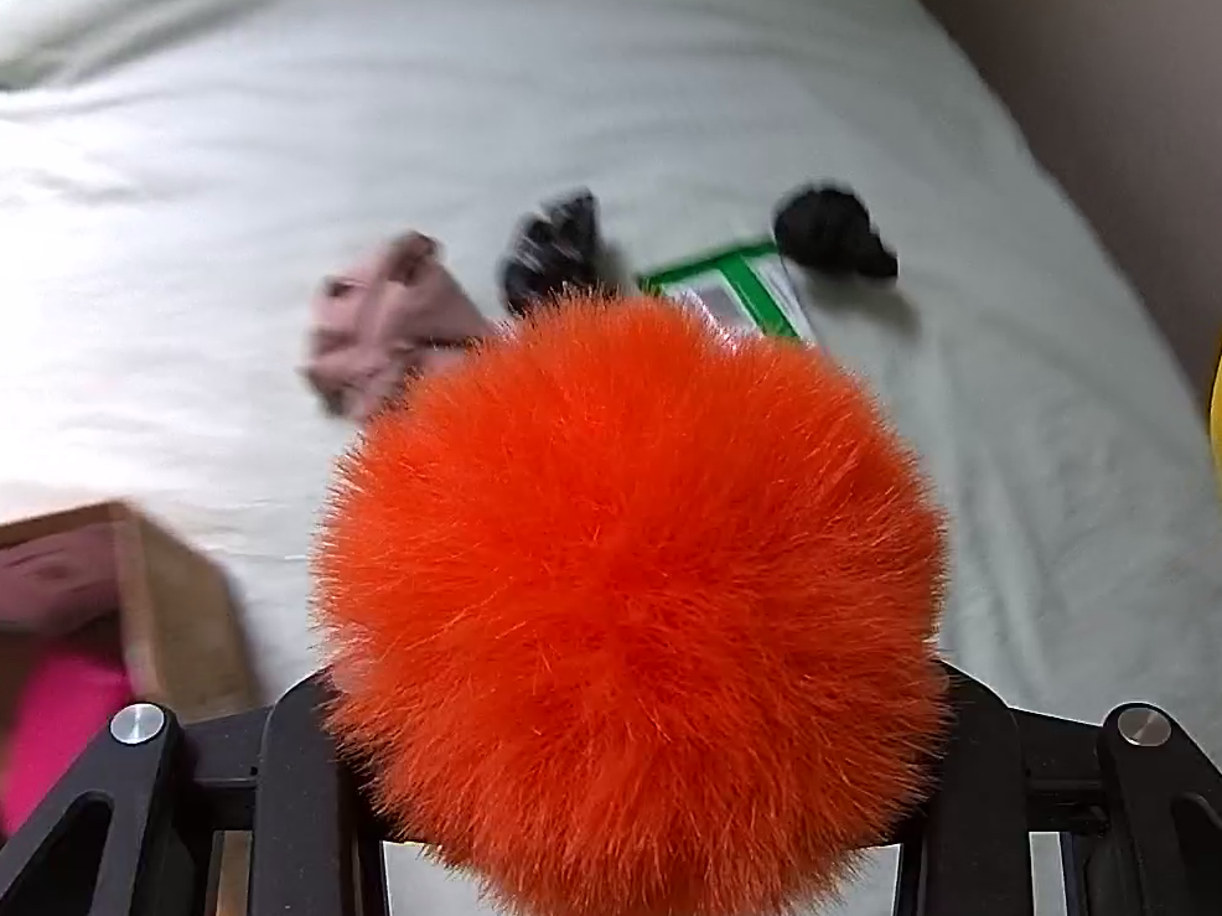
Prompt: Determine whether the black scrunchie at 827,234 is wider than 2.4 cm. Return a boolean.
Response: true

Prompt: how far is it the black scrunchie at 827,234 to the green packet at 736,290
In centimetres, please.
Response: about 6.2 cm

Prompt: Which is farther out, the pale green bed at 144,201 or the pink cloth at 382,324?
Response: the pale green bed

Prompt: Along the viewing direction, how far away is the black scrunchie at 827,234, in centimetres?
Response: about 36.7 cm

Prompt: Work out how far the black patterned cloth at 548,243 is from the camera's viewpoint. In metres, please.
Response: about 0.340 m

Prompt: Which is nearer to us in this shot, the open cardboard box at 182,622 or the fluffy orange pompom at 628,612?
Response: the fluffy orange pompom

